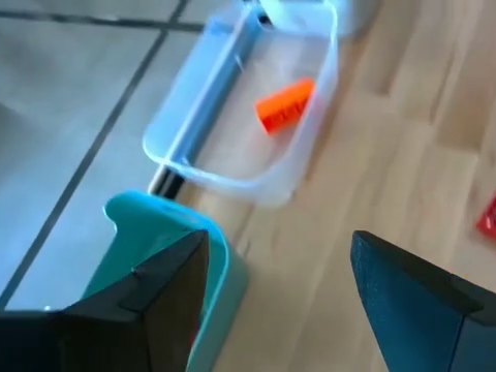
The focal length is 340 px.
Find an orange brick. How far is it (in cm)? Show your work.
Location: (284, 106)
Edge pixels: (258, 120), (312, 93)
Apparent size = √((312 − 258)² + (120 − 93)²) = 60 px
Real size ≈ 6.0 cm
Depth = focal length × real size / apparent size = 340 × 6.0 / 60 = 34.0 cm
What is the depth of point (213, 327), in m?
0.246
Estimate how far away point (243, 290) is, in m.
0.304
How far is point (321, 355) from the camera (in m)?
0.267
